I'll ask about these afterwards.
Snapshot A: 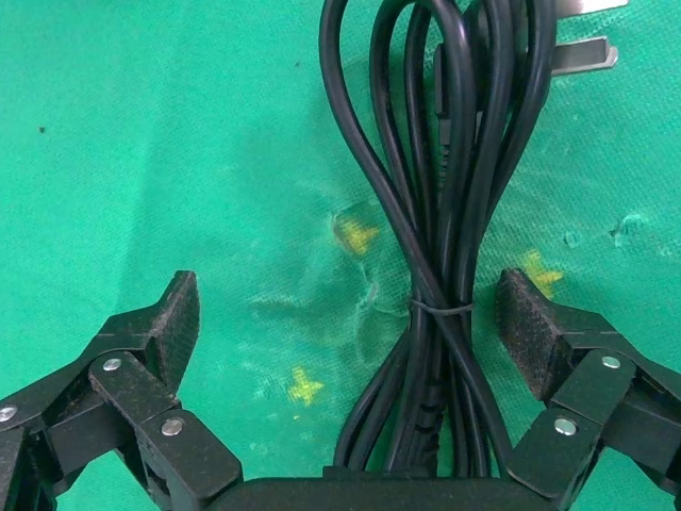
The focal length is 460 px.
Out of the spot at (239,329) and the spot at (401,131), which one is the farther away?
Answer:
The spot at (239,329).
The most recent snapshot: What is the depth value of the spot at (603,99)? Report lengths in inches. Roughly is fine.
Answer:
5 in.
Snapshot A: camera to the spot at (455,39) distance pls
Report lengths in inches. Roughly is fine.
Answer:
5 in.
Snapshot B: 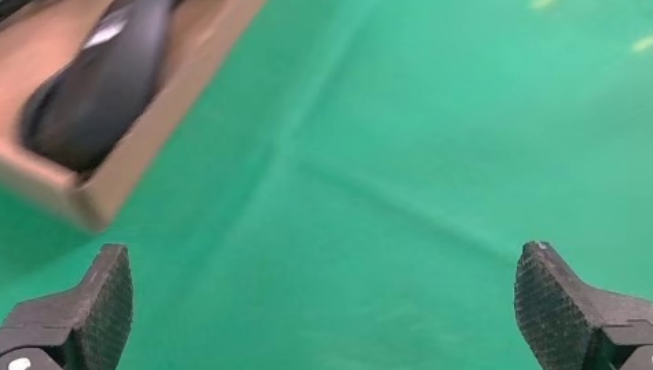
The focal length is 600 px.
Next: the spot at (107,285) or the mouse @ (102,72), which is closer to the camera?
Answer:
The spot at (107,285).
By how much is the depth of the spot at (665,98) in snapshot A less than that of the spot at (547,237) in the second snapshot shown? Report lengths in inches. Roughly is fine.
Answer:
7 in.
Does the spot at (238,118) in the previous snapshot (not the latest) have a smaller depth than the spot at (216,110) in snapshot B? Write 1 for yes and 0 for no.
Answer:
1
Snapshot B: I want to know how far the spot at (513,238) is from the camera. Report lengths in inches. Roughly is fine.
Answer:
12 in.
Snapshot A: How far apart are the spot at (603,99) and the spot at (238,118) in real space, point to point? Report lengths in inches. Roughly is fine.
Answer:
5 in.
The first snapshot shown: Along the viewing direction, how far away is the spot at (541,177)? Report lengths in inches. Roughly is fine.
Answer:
6 in.
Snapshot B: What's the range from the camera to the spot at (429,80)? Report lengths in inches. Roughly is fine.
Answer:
14 in.
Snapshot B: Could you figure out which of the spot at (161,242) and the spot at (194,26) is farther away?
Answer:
The spot at (194,26).
